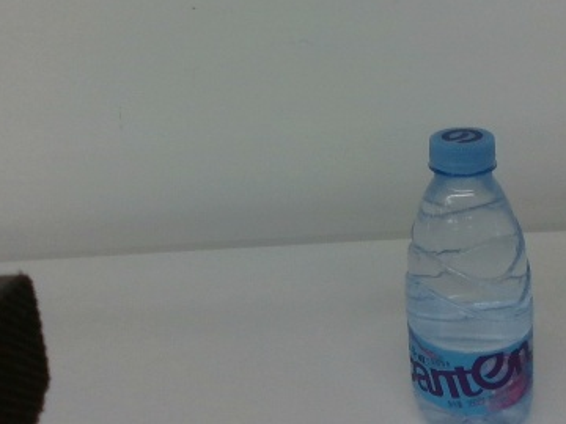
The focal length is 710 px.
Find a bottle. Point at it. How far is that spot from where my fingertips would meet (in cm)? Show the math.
Where the fingertips would meet: at (329, 336), depth ≈ 11.9 cm
Bottle: at (469, 266), depth ≈ 34.1 cm
Ahead = object depth − fingertip depth = 34.1 − 11.9 = 22.2 cm
Right of the fingertips ≈ 8.1 cm
Down from the fingertips ≈ 2.6 cm
Straight-line distance = √(ahead² + right² + down²) = √(22.2² + 8.1² + 2.6²) = 23.8 cm
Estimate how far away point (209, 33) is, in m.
0.605
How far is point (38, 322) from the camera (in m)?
0.121
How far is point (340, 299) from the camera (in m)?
0.524
